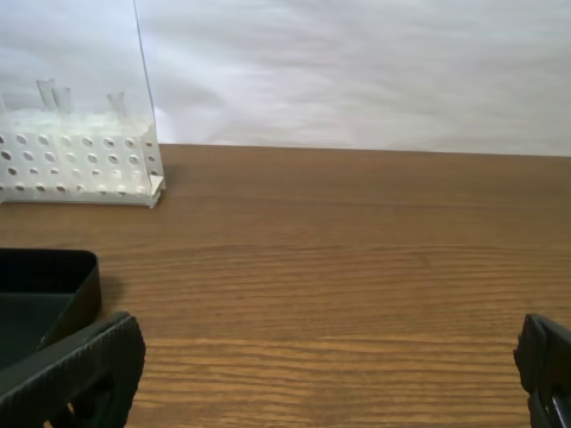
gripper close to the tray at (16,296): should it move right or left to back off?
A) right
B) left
A)
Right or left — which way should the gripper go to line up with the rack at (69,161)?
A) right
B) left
B)
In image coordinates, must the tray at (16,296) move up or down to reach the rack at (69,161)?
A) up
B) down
A)
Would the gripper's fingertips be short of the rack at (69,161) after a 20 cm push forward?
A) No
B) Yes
B)
